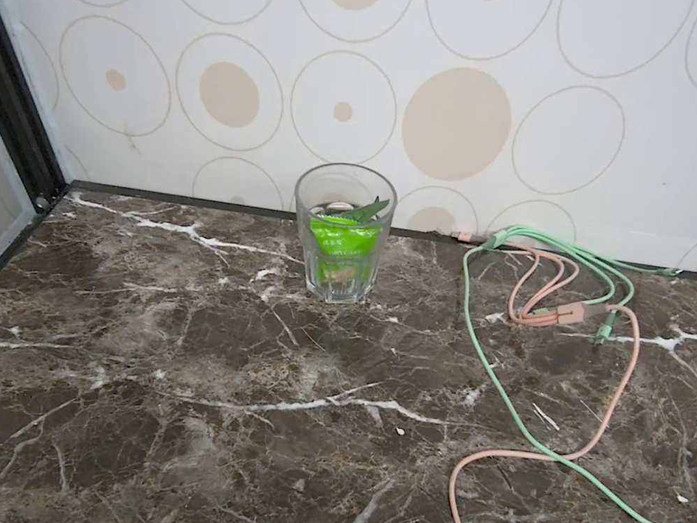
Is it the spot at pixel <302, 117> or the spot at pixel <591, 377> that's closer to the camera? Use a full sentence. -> Measured from the camera, the closer of the spot at pixel <302, 117> and the spot at pixel <591, 377> is the spot at pixel <591, 377>.
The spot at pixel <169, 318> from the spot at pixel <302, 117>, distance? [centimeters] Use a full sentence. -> In the real scene, the spot at pixel <169, 318> and the spot at pixel <302, 117> are separated by 22.7cm, point to point.
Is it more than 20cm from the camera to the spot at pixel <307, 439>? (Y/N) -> Y
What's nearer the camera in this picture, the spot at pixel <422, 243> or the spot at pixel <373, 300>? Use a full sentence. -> Comparing how far the spot at pixel <422, 243> and the spot at pixel <373, 300> are from the camera, the nearer is the spot at pixel <373, 300>.
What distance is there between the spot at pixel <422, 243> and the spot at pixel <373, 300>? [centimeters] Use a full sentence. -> Between the spot at pixel <422, 243> and the spot at pixel <373, 300>, the distance is 10.0cm.
